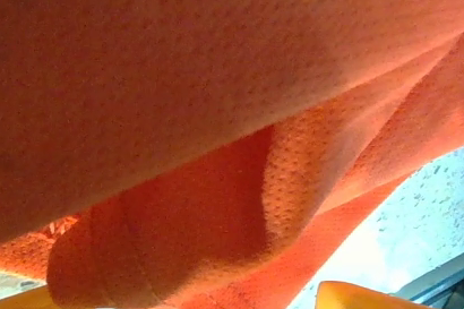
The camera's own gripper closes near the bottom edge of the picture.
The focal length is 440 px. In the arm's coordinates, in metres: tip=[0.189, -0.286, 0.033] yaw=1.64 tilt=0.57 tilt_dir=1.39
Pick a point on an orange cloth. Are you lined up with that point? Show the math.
Orange cloth: at (175, 41)
Going straight down, the gripper lands at: (155, 236)
Error right in the image: about -0.006 m (measured parallel to the ground, though from here the point appears right of the landing spot)
Error up in the image: about 0.060 m
Image right, in the arm's axes = (cos(yaw), sin(yaw)) = (cos(1.64), sin(1.64)) = (-0.069, 0.998)
Image up, in the arm's axes = (-sin(yaw), cos(yaw)) = (-0.998, -0.069)
Move = error right * image right + error up * image up = -0.006 * (-0.069, 0.998) + 0.060 * (-0.998, -0.069) = (-0.059, -0.010) m
Goal = tip + move = (0.189, -0.286) + (-0.059, -0.010) = (0.130, -0.296) m
Length of the move = sqrt((-0.059)^2 + (-0.010)^2) = 0.060 m
Lined up (within 0.02 m)? 0.060 >= 0.02, so no
